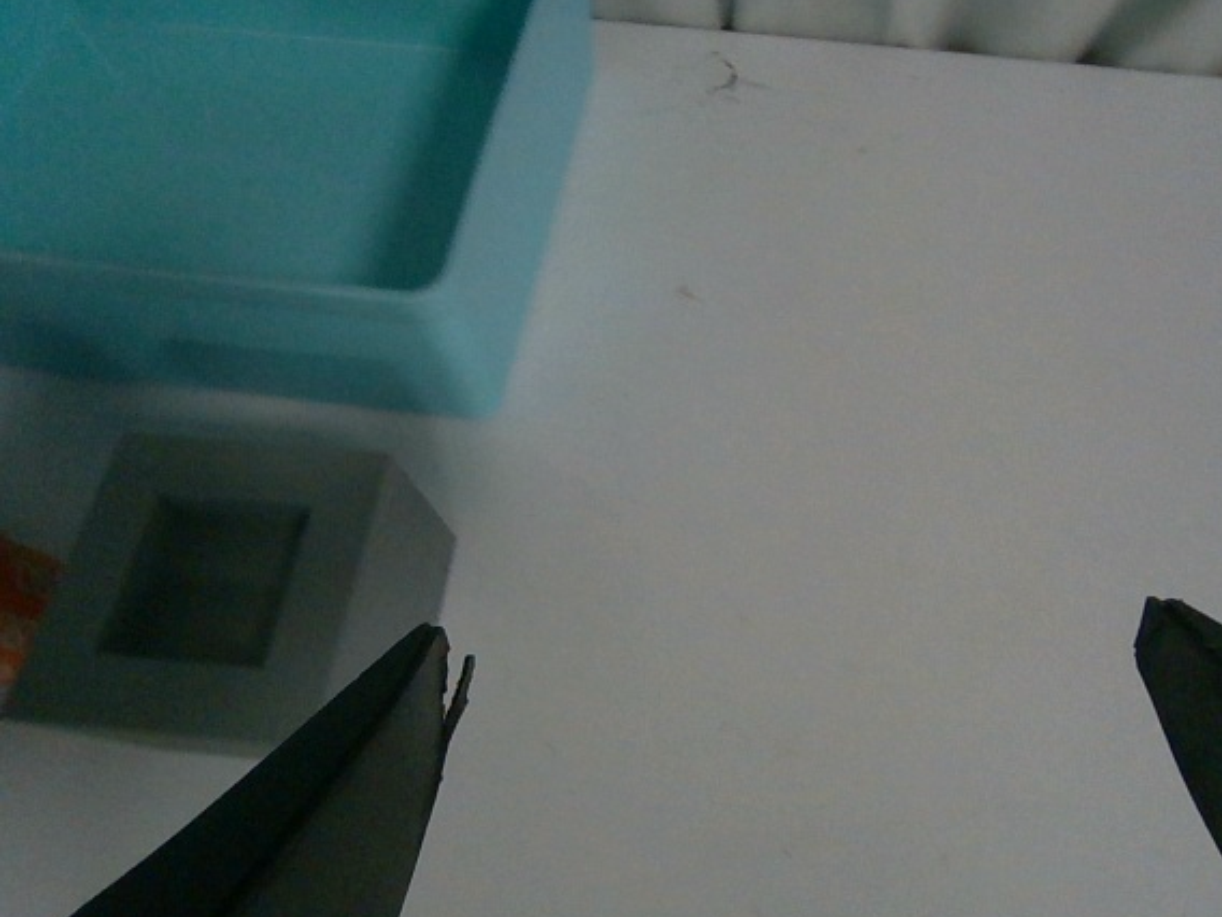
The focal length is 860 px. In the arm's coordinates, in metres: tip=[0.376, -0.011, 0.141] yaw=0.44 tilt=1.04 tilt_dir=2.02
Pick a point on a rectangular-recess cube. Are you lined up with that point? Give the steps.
Rectangular-recess cube: at (218, 588)
Spot straight below the gripper: (711, 828)
Gap right in the picture ~ -0.157 m
Gap up in the picture ~ 0.061 m
Picture right, in the arm's axes = (cos(yaw), sin(yaw)) = (cos(0.44), sin(0.44)) = (0.905, 0.426)
Picture up, in the arm's axes = (-sin(yaw), cos(yaw)) = (-0.426, 0.905)
Move = gap right * picture right + gap up * picture up = -0.157 * (0.905, 0.426) + 0.061 * (-0.426, 0.905) = (-0.168, -0.012) m
Goal = tip + move = (0.376, -0.011) + (-0.168, -0.012) = (0.208, -0.023) m
Length of the move = sqrt((-0.168)**2 + (-0.012)**2) = 0.168 m
Lined up (within 0.02 m)? 0.168 >= 0.02, so no
